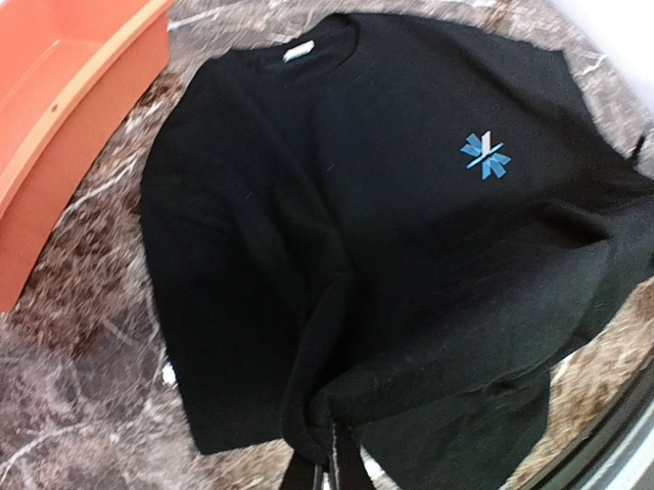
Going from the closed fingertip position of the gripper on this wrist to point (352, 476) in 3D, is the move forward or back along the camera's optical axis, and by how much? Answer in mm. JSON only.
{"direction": "back", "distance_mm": 30}

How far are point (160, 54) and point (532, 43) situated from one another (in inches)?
21.08

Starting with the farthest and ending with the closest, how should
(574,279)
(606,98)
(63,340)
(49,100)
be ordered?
(606,98)
(49,100)
(63,340)
(574,279)

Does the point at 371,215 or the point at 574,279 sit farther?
the point at 371,215

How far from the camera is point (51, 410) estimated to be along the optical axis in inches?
8.23

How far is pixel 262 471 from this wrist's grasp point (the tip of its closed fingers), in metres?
0.170

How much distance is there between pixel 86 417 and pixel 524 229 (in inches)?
15.91

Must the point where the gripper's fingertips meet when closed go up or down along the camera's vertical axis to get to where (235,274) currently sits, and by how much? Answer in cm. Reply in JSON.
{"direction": "up", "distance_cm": 3.3}

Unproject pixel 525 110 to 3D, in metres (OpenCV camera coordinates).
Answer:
(0.246, -0.161, 0.344)

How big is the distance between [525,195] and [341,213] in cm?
19.2

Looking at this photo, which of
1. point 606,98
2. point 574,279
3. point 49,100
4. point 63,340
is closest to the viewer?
point 574,279

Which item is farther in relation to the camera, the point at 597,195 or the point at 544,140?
the point at 544,140

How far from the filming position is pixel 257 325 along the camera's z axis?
0.809ft

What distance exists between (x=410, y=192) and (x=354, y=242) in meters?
0.072

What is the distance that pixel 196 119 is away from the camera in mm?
299

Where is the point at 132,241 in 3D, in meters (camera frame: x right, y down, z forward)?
(-0.155, -0.004, 0.265)

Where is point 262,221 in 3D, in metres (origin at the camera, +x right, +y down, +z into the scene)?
(-0.044, -0.020, 0.270)

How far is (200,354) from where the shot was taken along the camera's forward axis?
0.237 meters

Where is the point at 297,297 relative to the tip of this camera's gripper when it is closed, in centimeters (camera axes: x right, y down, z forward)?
(-1.7, -1.7, 15.9)

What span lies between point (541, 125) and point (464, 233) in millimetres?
200

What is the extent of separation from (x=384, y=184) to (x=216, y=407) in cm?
22.3

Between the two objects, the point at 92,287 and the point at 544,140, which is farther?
the point at 544,140

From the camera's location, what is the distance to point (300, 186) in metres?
0.280

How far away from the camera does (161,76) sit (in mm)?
327

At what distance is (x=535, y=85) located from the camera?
36.8 cm

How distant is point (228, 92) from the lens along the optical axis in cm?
30.7

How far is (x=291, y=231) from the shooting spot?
0.879 ft
